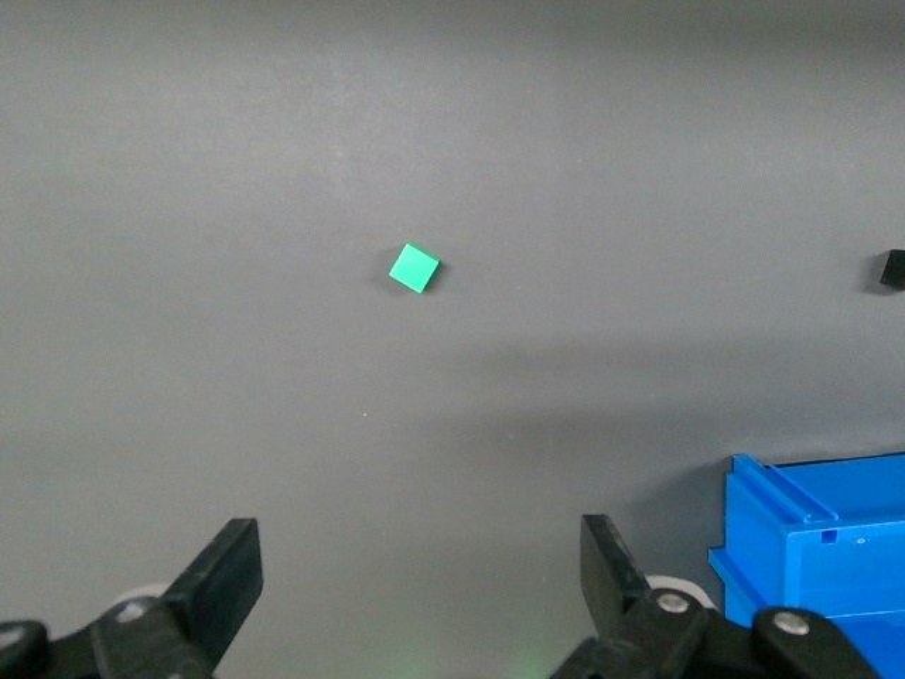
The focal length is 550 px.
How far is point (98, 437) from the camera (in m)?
0.59
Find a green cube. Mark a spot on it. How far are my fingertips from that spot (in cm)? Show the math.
Where the fingertips would meet: pixel (422, 552), depth ~ 16.4 cm
Green cube: pixel (413, 268), depth ~ 53.9 cm
Forward = object depth - fingertip depth = 53.9 - 16.4 = 37.5 cm
Right of the fingertips ~ -3.2 cm
Down from the fingertips ~ -13.8 cm
Distance = sqrt(forward**2 + right**2 + down**2) = sqrt(37.5**2 + (-3.2)**2 + (-13.8)**2) = 40.1 cm
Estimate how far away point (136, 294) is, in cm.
55.8
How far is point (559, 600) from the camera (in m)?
0.64
